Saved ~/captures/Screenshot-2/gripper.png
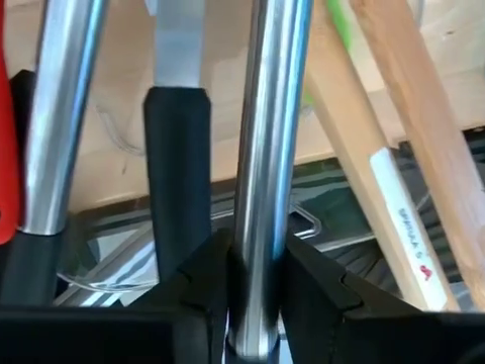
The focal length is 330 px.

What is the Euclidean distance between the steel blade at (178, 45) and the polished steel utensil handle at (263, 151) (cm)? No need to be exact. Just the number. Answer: 6
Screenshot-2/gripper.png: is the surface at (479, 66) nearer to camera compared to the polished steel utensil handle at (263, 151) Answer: Nope.
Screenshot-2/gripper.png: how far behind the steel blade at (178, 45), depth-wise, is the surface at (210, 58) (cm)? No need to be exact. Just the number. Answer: 9
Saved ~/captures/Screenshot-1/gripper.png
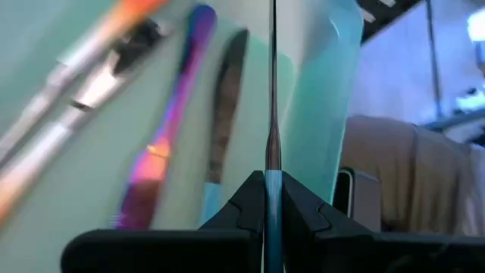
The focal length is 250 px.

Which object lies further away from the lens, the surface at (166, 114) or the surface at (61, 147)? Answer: surface at (166, 114)
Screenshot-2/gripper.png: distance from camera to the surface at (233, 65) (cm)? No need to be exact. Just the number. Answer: 21
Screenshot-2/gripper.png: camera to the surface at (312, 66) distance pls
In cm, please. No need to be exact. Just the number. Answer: 13
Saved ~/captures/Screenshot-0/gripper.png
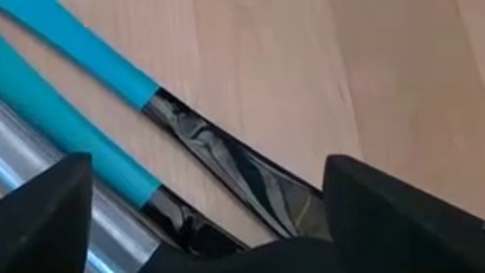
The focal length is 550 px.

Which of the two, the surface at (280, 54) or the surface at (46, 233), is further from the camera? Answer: surface at (280, 54)
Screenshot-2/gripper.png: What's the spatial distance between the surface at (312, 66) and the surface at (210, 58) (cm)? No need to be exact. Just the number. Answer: 10
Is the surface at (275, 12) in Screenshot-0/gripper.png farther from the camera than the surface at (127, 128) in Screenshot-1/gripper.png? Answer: Yep.
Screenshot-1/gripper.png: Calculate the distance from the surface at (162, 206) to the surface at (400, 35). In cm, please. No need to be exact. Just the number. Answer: 198
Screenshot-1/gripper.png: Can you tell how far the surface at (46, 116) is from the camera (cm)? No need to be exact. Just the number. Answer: 14
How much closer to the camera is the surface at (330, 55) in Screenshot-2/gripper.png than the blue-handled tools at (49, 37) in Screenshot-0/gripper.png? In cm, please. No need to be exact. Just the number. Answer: 3
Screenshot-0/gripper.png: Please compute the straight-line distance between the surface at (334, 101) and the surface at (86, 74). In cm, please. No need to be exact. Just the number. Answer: 8
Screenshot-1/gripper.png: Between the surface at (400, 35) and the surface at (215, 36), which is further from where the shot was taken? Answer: surface at (400, 35)
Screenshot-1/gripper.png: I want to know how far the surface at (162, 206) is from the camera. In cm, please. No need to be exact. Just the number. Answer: 15
